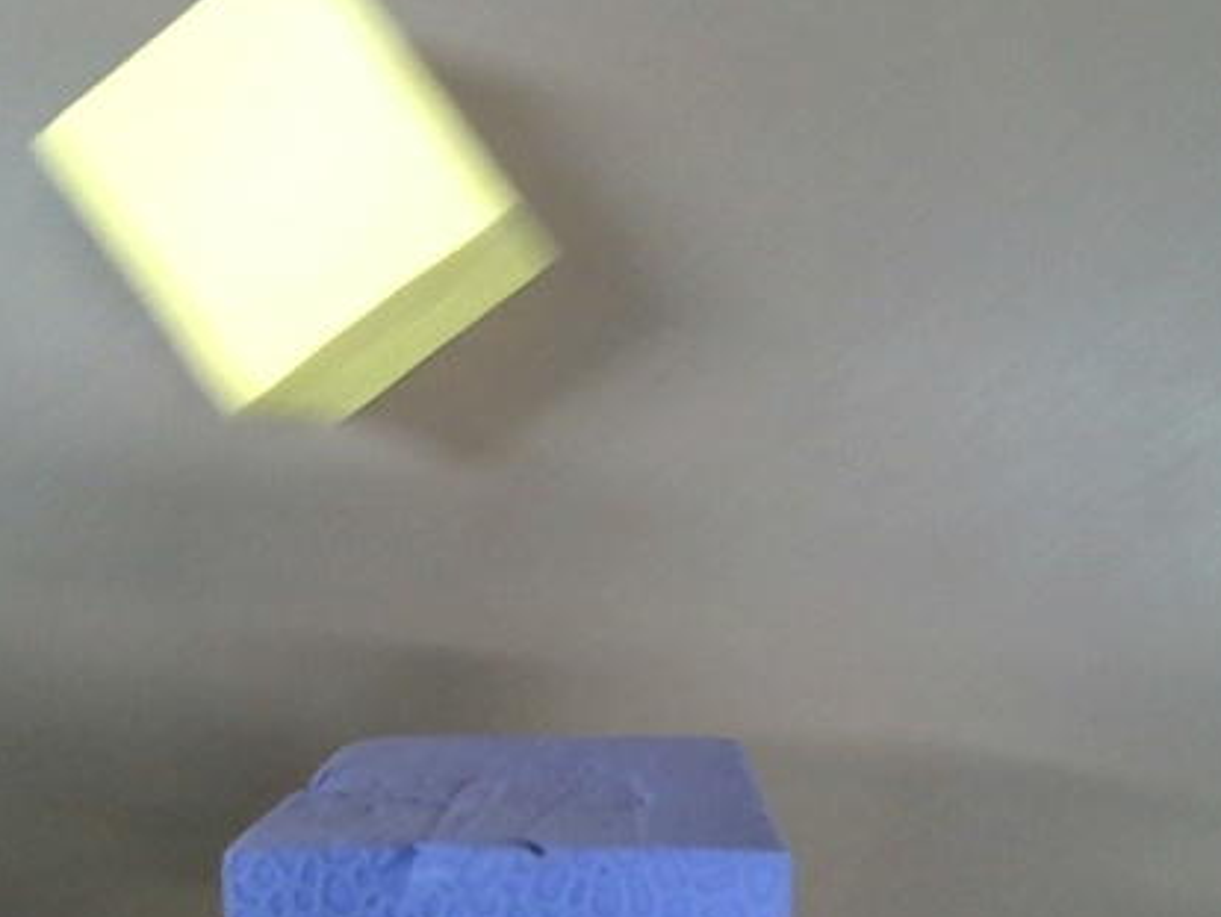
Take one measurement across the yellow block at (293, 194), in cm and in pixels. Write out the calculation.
Physical size ~ 7.7 cm
Endpoints: (170, 28), (415, 360)
Size in the image = sqrt((415 - 170)**2 + (360 - 28)**2) = 413 px
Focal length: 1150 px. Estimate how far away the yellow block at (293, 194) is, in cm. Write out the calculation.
Depth = focal length * physical size / size in the image = 1150 * 7.7 / 413 = 21.4 cm
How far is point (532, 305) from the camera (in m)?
0.256
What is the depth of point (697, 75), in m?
0.248
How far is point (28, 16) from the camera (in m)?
0.262
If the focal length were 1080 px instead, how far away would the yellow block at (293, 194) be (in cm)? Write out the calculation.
Depth = focal length * physical size / size in the image = 1080 * 7.7 / 413 = 20.1 cm
